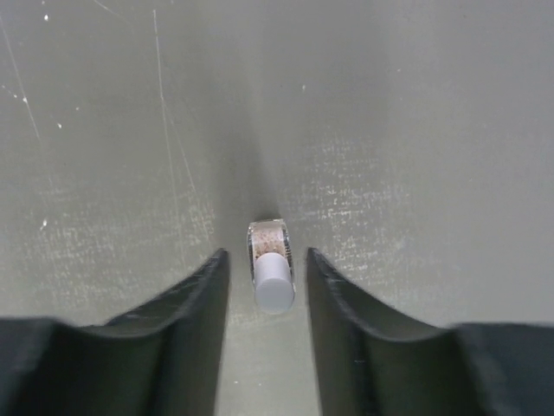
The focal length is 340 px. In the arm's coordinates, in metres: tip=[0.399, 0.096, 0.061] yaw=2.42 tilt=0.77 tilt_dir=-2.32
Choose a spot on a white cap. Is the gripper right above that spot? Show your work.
White cap: pixel (273, 289)
Going straight down, the gripper lands at: (268, 256)
Offset right in the image ≈ 0.003 m
Offset up in the image ≈ -0.011 m
Image right, in the arm's axes = (cos(yaw), sin(yaw)) = (cos(2.42), sin(2.42)) = (-0.751, 0.661)
Image up, in the arm's axes = (-sin(yaw), cos(yaw)) = (-0.661, -0.751)
Move = offset right * image right + offset up * image up = 0.003 * (-0.751, 0.661) + (-0.011) * (-0.661, -0.751) = (0.005, 0.010) m
New position = tip + move = (0.399, 0.096) + (0.005, 0.010) = (0.404, 0.106) m
Distance to move = sqrt(0.005^2 + 0.010^2) = 0.011 m
Lined up (within 0.02 m)? 0.011 < 0.02, so yes
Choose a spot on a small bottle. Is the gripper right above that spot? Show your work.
Small bottle: pixel (268, 243)
Going straight down, the gripper lands at: (268, 256)
Offset right in the image ≈ 0.001 m
Offset up in the image ≈ 0.003 m
Image right, in the arm's axes = (cos(yaw), sin(yaw)) = (cos(2.42), sin(2.42)) = (-0.751, 0.661)
Image up, in the arm's axes = (-sin(yaw), cos(yaw)) = (-0.661, -0.751)
Move = offset right * image right + offset up * image up = 0.001 * (-0.751, 0.661) + 0.003 * (-0.661, -0.751) = (-0.003, -0.002) m
New position = tip + move = (0.399, 0.096) + (-0.003, -0.002) = (0.396, 0.094) m
Distance to move = sqrt((-0.003)^2 + (-0.002)^2) = 0.004 m
Lined up (within 0.02 m)? 0.004 < 0.02, so yes
